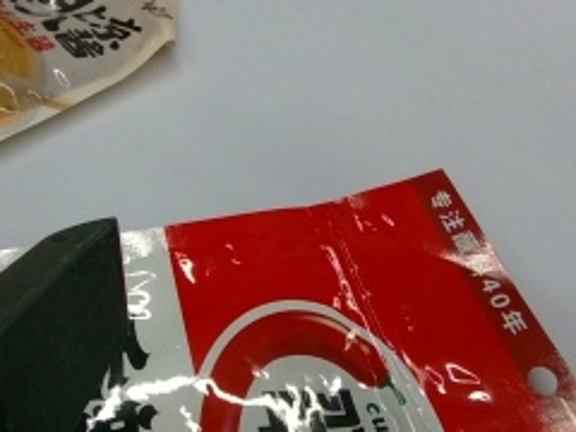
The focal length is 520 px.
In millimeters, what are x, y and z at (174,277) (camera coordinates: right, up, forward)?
(-33, -18, 156)

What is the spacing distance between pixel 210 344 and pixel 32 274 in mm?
79

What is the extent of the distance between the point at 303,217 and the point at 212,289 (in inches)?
1.60

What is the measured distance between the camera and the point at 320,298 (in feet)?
0.519

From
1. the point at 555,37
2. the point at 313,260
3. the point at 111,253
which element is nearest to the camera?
the point at 111,253

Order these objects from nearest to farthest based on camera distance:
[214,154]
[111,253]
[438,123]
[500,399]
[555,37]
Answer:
[111,253] → [500,399] → [214,154] → [438,123] → [555,37]

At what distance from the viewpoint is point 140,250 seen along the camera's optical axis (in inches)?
6.29

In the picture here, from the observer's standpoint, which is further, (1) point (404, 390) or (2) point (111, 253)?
(1) point (404, 390)

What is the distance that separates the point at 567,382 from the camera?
0.145 meters

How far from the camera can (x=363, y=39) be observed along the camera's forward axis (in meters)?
0.244

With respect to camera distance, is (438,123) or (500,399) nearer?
(500,399)

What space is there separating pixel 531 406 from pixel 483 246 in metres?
0.052

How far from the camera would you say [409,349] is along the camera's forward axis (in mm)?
151

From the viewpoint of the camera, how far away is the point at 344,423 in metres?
0.138

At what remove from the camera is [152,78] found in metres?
0.207

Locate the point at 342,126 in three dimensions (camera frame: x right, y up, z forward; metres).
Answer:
(0.022, 0.036, 0.207)

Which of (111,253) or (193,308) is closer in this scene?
(111,253)

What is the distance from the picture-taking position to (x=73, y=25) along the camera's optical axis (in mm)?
204

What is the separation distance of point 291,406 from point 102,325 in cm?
7.0

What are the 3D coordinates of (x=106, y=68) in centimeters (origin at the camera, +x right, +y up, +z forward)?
(-6.8, 5.6, 19.8)

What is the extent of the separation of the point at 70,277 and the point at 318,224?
108 mm

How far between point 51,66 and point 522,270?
0.180 metres

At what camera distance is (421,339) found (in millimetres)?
153
